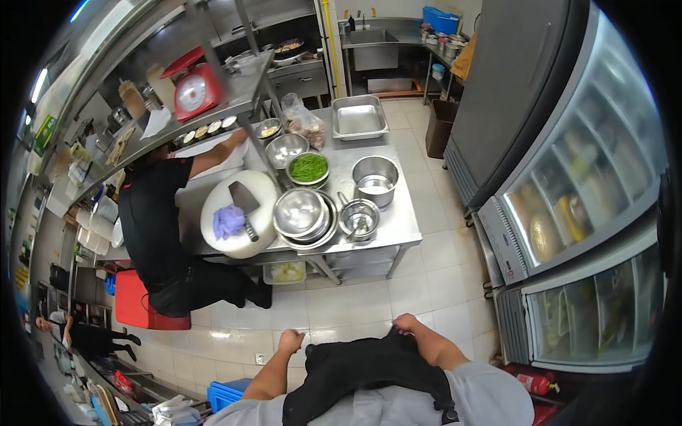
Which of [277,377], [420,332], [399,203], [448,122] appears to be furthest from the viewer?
[448,122]

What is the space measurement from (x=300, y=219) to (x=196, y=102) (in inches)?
19.98

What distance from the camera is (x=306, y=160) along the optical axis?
0.861 meters

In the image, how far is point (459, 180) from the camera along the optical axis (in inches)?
56.53

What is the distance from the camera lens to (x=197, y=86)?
40.0 centimetres

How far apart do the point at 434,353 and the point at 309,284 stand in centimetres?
117.1

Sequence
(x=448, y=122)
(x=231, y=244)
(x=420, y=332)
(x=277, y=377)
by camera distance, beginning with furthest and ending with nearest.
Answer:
(x=448, y=122), (x=231, y=244), (x=420, y=332), (x=277, y=377)

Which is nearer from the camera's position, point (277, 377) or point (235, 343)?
point (277, 377)

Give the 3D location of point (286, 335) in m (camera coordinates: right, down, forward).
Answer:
(-0.186, 0.390, 0.658)

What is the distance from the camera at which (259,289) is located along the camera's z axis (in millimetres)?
1449

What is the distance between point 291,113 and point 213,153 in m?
0.385

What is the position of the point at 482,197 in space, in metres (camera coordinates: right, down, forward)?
(0.937, -0.163, 1.224)

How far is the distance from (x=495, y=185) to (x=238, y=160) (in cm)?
146.1

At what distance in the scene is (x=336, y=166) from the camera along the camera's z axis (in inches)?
36.73

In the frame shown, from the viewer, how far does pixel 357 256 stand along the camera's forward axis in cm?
120.9

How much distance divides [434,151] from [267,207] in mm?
1571

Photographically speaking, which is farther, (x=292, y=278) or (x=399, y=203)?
(x=292, y=278)

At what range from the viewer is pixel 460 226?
1531mm

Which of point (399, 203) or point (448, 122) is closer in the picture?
point (399, 203)

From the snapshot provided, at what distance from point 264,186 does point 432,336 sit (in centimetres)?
76.6

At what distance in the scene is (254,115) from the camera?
1235mm

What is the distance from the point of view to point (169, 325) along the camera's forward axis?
123.2cm

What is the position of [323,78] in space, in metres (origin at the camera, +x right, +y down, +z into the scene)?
(-0.172, -1.348, 1.730)
